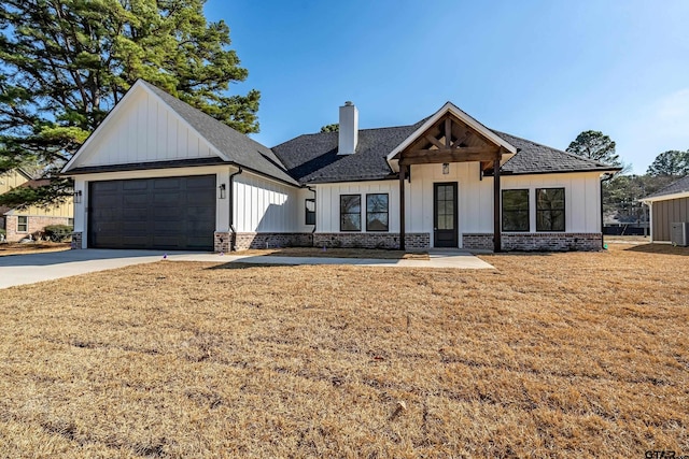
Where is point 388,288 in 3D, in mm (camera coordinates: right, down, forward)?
(697, 947, 5125)

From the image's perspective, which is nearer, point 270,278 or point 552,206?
point 270,278

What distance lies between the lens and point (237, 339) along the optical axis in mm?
3209

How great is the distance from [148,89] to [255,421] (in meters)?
13.8

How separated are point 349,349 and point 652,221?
20487 millimetres

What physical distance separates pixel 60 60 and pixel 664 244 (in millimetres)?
33119

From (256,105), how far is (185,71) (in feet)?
16.8

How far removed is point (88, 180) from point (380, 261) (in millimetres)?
12327

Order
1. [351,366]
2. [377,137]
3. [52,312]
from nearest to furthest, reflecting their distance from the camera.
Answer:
[351,366], [52,312], [377,137]

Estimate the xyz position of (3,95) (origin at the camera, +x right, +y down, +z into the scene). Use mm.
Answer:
(-16697, -6594, 15703)

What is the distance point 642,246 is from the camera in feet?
46.6

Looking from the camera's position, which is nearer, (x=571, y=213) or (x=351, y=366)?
(x=351, y=366)

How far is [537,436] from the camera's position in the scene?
1767mm

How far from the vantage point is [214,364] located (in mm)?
2643

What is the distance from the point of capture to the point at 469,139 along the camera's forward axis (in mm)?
10516

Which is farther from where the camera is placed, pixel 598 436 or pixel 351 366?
pixel 351 366

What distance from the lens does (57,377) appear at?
2430mm

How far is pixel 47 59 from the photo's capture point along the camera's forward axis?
18.2 meters

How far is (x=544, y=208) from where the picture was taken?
11.8m

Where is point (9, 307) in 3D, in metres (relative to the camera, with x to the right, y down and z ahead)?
(-4.48, 1.05, 4.28)

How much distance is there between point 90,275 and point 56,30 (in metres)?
19.9

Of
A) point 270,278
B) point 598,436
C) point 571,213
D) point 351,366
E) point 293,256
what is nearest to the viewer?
point 598,436

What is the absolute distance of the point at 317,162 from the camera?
16.2 m
